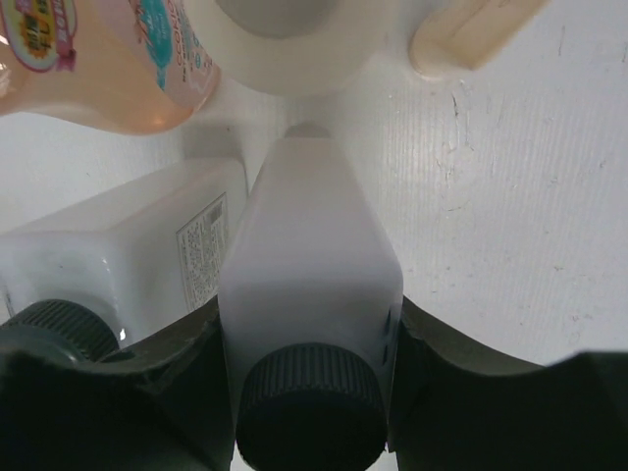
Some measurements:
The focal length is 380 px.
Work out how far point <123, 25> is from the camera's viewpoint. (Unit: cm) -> 13.3 centimeters
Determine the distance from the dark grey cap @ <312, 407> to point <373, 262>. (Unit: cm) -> 3.6 centimeters
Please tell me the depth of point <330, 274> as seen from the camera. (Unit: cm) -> 9.3 centimeters
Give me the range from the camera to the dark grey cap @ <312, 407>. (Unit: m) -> 0.082 meters
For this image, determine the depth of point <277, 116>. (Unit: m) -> 0.250 meters
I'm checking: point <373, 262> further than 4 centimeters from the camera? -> yes
